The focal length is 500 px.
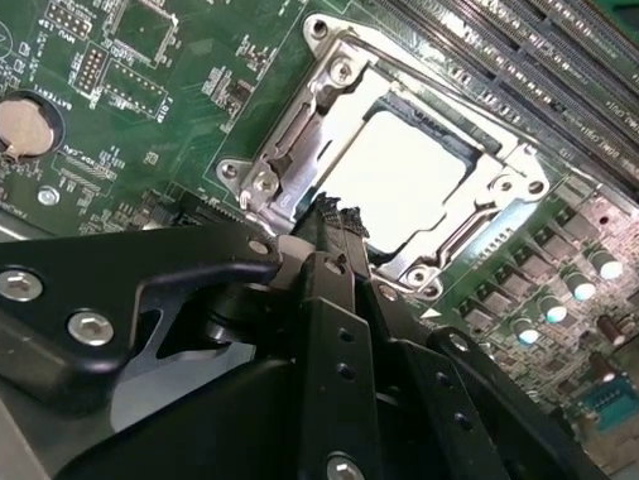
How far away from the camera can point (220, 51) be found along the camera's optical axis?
0.516 ft

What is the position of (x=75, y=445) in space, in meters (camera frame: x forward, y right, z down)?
(0.063, -0.032, 0.027)

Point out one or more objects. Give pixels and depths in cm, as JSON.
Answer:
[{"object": "cpu cover", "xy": [448, 123], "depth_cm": 16.4}, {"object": "green circuit board", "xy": [144, 75], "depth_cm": 16.1}]

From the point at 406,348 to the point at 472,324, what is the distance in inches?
4.92

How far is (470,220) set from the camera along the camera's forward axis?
18.4 cm

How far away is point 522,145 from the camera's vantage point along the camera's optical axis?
0.173 metres

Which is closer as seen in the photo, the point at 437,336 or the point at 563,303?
the point at 437,336

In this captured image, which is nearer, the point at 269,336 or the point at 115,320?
the point at 115,320

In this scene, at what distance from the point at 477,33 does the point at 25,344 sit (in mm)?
146

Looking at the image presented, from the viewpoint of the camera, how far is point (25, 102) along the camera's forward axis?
0.158 meters

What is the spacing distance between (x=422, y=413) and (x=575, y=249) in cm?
14.0

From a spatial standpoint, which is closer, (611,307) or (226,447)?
(226,447)

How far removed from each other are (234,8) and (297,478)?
13.7 cm

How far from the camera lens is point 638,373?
210mm

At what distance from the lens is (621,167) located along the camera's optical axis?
7.00 inches

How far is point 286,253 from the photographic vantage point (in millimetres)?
126

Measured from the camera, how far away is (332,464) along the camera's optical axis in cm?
6.3

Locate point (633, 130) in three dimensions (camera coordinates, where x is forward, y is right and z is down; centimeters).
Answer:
(16.9, 10.2, -3.6)
